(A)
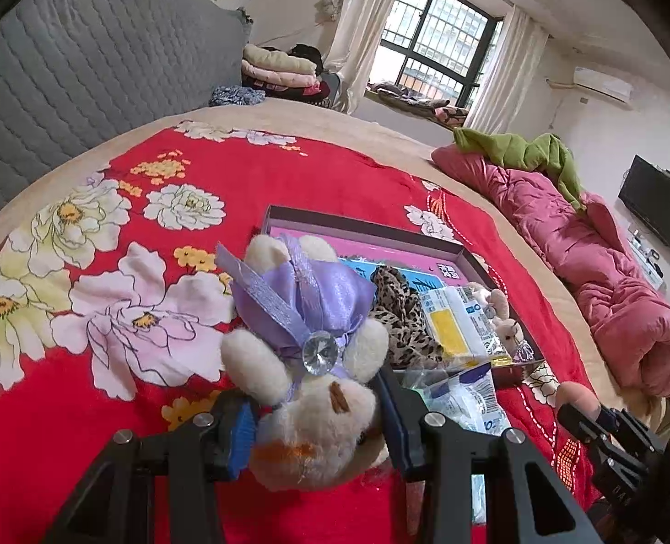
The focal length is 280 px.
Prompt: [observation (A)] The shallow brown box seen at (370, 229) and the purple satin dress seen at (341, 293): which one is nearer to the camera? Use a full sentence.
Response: Of the shallow brown box seen at (370, 229) and the purple satin dress seen at (341, 293), nearest the camera position is the purple satin dress.

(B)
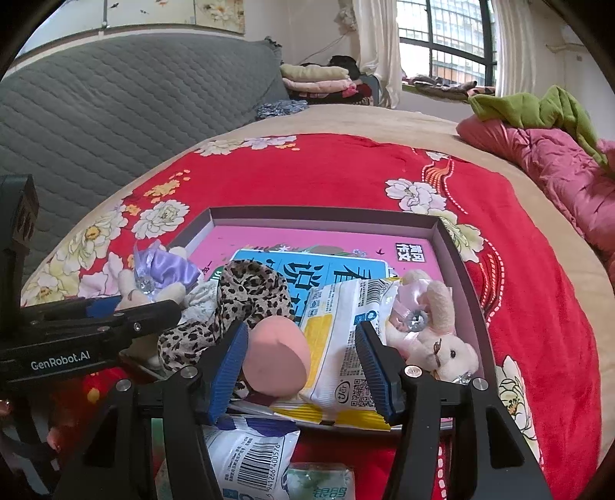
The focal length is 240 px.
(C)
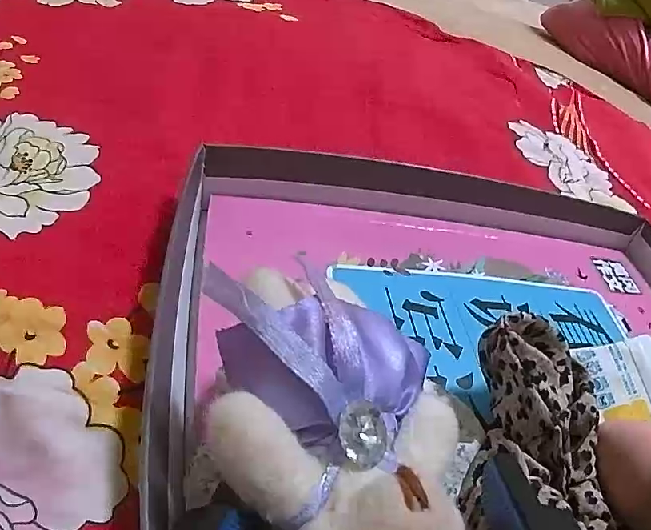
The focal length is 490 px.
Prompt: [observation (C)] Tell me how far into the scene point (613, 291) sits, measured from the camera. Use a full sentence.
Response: The scene depth at point (613, 291) is 27.3 centimeters.

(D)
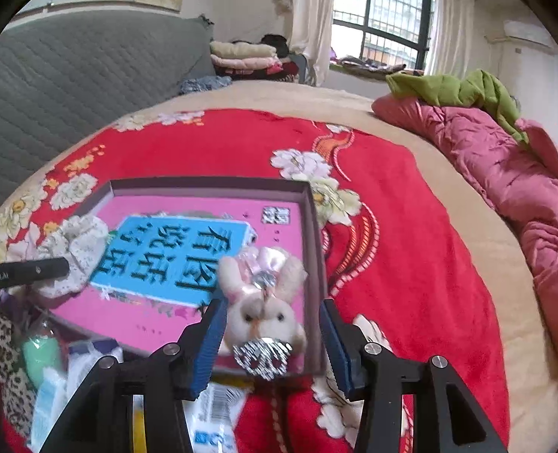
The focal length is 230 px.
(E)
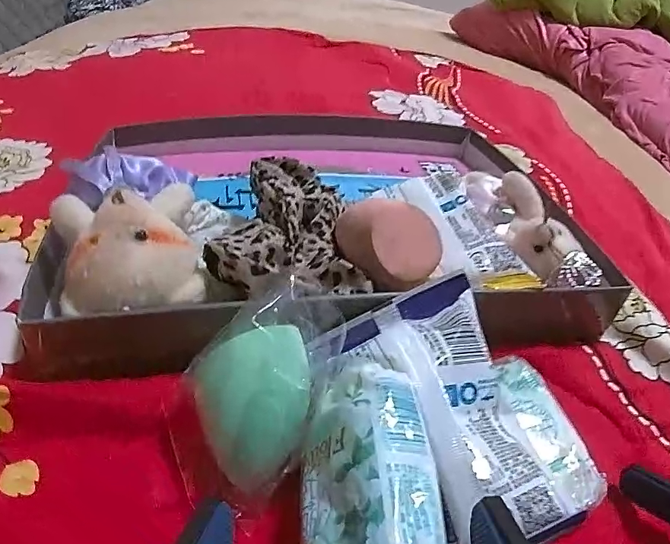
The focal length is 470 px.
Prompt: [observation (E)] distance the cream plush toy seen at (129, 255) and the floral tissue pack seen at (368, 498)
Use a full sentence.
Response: The cream plush toy seen at (129, 255) and the floral tissue pack seen at (368, 498) are 12.4 centimeters apart.

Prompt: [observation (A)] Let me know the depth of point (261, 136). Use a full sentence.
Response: Point (261, 136) sits 59.0 centimeters from the camera.

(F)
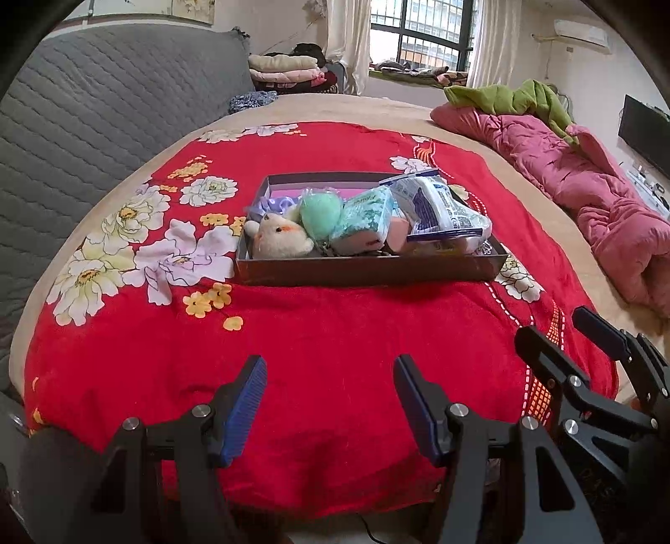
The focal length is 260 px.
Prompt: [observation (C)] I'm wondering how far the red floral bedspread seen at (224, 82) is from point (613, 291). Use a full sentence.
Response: Taking depth into account, point (613, 291) and the red floral bedspread seen at (224, 82) are 29.9 centimeters apart.

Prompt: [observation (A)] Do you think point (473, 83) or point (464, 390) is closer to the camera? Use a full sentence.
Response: Between point (464, 390) and point (473, 83), the nearer to the camera turns out to be point (464, 390).

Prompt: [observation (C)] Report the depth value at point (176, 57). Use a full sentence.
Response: The camera is separated from point (176, 57) by 34.8 centimeters.

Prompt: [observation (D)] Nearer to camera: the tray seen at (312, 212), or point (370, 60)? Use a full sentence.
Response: Out of the tray seen at (312, 212) and point (370, 60), closest to the camera is the tray seen at (312, 212).

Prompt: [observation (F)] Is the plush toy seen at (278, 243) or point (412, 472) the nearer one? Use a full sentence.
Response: From the camera's viewpoint, the closer of the plush toy seen at (278, 243) and point (412, 472) is point (412, 472).

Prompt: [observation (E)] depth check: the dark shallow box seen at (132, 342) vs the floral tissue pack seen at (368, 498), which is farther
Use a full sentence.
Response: As for the dark shallow box seen at (132, 342) and the floral tissue pack seen at (368, 498), the farther away is the dark shallow box.

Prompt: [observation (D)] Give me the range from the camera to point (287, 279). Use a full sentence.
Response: Along the camera's viewing axis, point (287, 279) is 15.9 centimeters out.

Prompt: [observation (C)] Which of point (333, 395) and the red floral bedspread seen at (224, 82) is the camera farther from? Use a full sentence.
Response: Between point (333, 395) and the red floral bedspread seen at (224, 82), the more distant from the lens is the red floral bedspread seen at (224, 82).

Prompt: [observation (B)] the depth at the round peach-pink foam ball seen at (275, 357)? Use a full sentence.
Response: The round peach-pink foam ball seen at (275, 357) has a depth from the camera of 11.8 centimeters.

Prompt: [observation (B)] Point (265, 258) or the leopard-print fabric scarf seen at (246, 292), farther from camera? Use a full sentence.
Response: Of the two, point (265, 258) and the leopard-print fabric scarf seen at (246, 292), the farther is point (265, 258).

